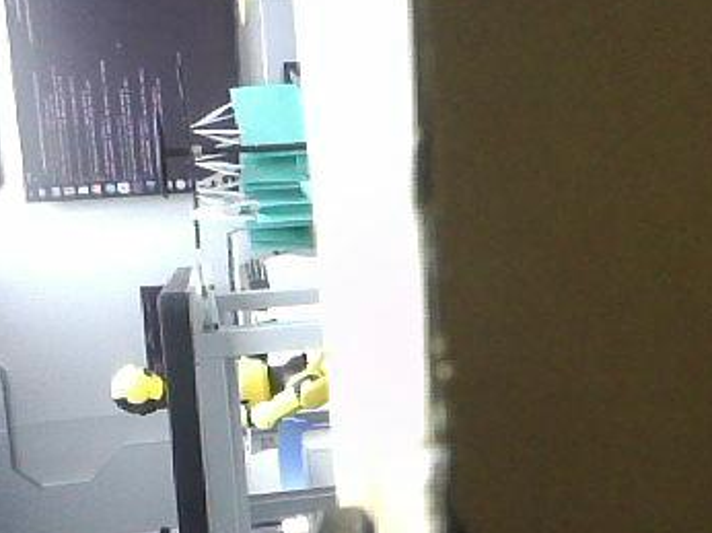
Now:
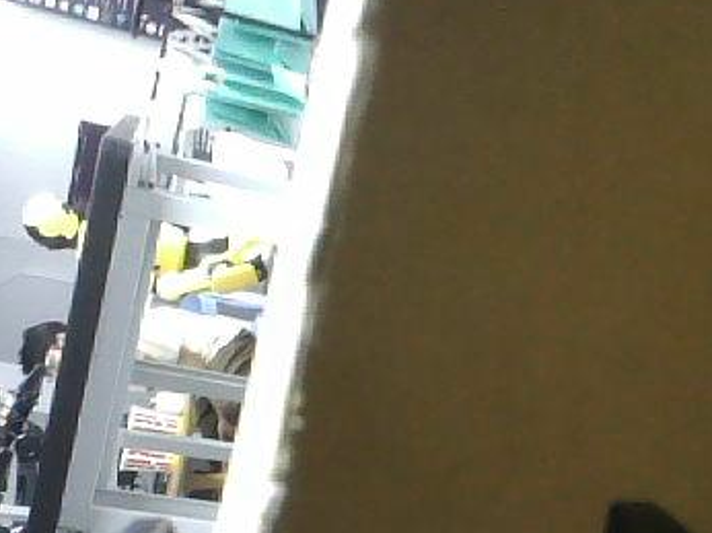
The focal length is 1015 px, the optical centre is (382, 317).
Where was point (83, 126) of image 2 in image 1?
[143, 292]
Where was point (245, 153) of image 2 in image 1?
[299, 270]
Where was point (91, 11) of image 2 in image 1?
[122, 186]
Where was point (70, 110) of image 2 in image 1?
[127, 281]
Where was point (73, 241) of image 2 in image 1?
[162, 401]
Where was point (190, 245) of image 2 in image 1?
[271, 371]
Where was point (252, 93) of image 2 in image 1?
[288, 212]
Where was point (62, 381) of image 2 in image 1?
out of view
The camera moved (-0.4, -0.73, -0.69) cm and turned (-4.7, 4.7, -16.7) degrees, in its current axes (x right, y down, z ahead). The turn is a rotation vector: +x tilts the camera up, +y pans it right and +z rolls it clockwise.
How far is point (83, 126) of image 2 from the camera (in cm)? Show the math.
Match in image 1: (143, 292)
Lens distortion: small
Corrected for the turn = (143, 292) rotated by (4.7, -4.7, 16.7) degrees = (82, 126)
Parallax in x = 82 − 83 = -1 px, too small to triangulate
Depth ≈ 430.5 cm
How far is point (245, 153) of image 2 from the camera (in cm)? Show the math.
Match in image 1: (299, 270)
Lens distortion: small
Corrected for the turn = (299, 270) rotated by (4.7, -4.7, 16.7) degrees = (244, 152)
Parallax in x = 244 − 245 = -1 px, too small to triangulate
Depth ≈ 333.2 cm
